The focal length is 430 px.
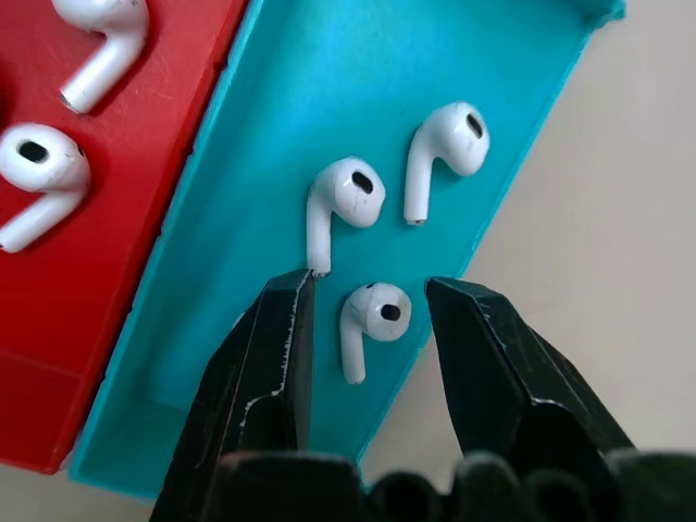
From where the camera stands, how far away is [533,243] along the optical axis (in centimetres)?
13.1

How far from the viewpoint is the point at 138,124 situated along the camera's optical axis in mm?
102

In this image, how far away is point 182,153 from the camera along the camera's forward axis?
3.84 inches

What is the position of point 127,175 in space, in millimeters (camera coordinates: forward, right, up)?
(105, -53, 21)

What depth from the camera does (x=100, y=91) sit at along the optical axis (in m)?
0.097

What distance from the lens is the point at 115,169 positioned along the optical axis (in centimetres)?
10.4

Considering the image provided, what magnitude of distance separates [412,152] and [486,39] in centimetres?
3.8

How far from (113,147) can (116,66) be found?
0.018 m

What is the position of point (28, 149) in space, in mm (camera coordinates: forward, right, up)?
(93, -69, 24)

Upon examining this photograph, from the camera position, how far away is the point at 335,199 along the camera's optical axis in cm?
10.9

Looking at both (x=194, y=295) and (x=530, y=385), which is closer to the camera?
(x=530, y=385)

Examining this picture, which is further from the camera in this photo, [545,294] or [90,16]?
[545,294]

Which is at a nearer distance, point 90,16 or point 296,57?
point 90,16

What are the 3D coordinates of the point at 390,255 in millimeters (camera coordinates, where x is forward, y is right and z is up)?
(125, 14, 1)

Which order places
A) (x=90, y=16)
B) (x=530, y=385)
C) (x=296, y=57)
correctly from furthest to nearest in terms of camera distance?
(x=296, y=57) → (x=90, y=16) → (x=530, y=385)

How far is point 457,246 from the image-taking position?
0.129 metres

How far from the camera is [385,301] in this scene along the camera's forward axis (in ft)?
0.385

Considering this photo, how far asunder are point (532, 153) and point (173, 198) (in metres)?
0.099

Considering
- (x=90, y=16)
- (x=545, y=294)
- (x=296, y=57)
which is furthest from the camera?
(x=545, y=294)

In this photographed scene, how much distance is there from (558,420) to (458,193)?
3.05 inches

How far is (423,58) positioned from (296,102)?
0.037 meters

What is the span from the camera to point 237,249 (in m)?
0.119
